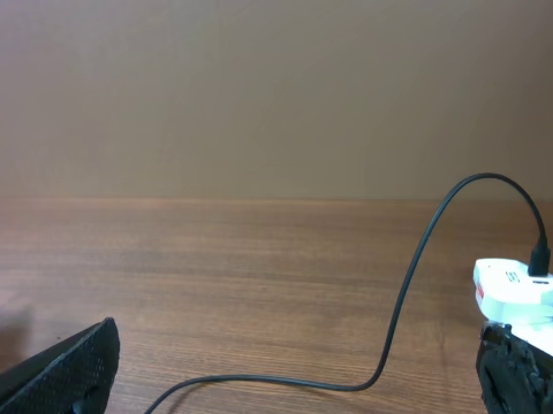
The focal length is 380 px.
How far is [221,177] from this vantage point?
0.654m

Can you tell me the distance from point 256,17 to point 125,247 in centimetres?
37.5

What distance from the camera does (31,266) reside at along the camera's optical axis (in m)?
0.518

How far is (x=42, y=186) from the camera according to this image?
0.753 meters

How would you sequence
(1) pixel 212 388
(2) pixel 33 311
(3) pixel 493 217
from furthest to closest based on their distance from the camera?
(3) pixel 493 217, (2) pixel 33 311, (1) pixel 212 388

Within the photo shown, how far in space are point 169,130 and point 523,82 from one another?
538mm

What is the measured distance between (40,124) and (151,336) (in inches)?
20.41

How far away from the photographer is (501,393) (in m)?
0.082

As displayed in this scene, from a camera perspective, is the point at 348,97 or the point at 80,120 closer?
the point at 348,97

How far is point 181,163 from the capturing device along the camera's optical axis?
2.163 feet

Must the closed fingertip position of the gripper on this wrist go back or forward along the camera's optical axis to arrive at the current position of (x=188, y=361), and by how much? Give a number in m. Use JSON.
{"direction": "forward", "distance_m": 0.240}

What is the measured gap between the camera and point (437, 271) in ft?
1.364

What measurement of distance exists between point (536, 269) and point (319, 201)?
34.8cm

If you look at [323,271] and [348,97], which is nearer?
[323,271]

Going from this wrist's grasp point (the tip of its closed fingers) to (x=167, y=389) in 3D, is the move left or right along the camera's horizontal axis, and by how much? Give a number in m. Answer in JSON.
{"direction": "left", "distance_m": 0.094}

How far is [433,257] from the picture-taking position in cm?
44.3

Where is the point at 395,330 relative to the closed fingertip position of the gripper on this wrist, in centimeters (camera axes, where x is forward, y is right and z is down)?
(24.7, 10.6, 8.1)

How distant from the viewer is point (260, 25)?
0.533 metres

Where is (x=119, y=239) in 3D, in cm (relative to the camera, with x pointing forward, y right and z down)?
(56.4, -23.0, 4.8)

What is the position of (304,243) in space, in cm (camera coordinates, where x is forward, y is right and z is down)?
(50.0, 3.9, 4.8)

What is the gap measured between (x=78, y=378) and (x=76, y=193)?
0.746m

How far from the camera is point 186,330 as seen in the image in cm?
37.2

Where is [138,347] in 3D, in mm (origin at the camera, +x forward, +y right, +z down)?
(356, -128, 132)

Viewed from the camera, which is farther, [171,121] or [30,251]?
[171,121]

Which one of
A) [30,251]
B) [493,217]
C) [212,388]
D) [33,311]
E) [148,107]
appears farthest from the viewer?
[148,107]

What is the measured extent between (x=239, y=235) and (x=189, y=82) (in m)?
0.256

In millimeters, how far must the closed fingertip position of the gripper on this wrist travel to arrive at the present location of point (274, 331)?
275
